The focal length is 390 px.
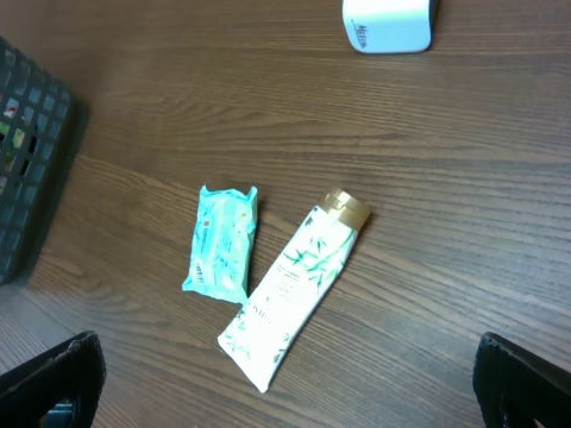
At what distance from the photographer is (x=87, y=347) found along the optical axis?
0.089 metres

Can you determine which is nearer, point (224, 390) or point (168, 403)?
point (224, 390)

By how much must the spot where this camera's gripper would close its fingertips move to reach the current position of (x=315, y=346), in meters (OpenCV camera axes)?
(0.030, 0.096, 0.285)

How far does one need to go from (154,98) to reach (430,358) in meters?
0.523

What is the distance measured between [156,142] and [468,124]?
418mm

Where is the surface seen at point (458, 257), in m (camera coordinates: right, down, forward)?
(0.155, 0.039, 0.344)

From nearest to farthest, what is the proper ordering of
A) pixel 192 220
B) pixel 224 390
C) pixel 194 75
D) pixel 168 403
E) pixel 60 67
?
pixel 224 390 → pixel 168 403 → pixel 192 220 → pixel 194 75 → pixel 60 67

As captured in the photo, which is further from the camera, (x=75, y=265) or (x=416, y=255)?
(x=75, y=265)

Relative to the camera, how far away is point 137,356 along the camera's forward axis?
0.479 metres

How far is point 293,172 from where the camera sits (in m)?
0.447

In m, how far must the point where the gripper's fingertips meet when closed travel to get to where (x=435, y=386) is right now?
0.286

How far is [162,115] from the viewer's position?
57.9 centimetres

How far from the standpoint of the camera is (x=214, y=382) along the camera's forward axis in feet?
1.380

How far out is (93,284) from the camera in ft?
1.800

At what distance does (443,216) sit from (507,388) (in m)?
0.298

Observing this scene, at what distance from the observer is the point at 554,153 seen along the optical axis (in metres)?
0.330

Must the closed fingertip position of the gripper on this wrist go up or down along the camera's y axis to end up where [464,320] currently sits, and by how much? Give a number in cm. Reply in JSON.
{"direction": "down", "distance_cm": 5.7}

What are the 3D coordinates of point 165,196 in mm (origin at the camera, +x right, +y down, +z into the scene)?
(-164, -24, 530)

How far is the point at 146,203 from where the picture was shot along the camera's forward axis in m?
0.543

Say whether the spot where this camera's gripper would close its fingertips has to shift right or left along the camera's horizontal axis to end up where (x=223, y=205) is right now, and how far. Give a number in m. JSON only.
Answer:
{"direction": "left", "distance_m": 0.071}

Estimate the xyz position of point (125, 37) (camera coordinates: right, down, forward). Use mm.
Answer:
(-286, -316, 685)

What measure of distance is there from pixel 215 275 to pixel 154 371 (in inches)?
5.88

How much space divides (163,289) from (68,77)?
1.675 ft

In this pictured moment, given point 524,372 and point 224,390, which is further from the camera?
point 224,390

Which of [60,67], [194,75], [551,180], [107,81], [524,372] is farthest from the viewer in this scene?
[60,67]

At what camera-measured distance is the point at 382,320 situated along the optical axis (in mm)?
358

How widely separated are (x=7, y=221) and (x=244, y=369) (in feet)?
1.417
